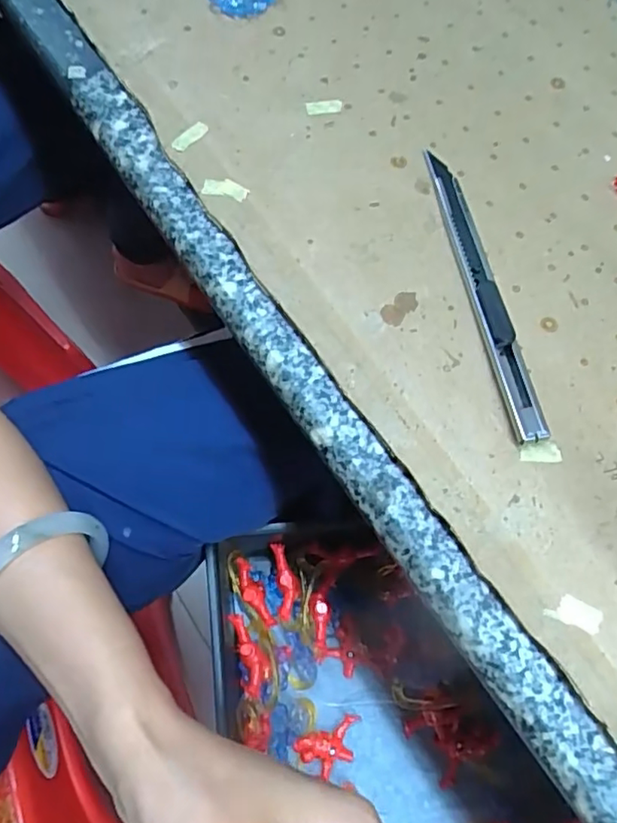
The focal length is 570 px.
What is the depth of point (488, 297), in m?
0.224
